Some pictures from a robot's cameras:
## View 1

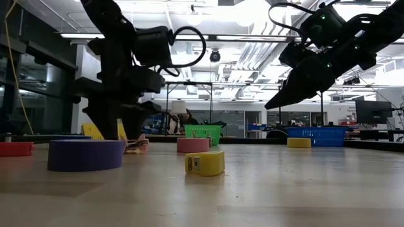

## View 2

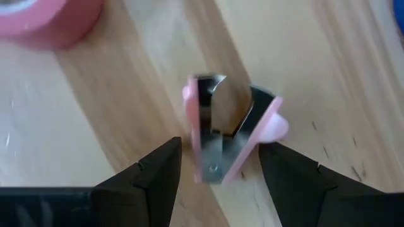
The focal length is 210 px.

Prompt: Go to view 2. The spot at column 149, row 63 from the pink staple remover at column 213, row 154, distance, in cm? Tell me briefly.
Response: roughly 6.0 centimeters

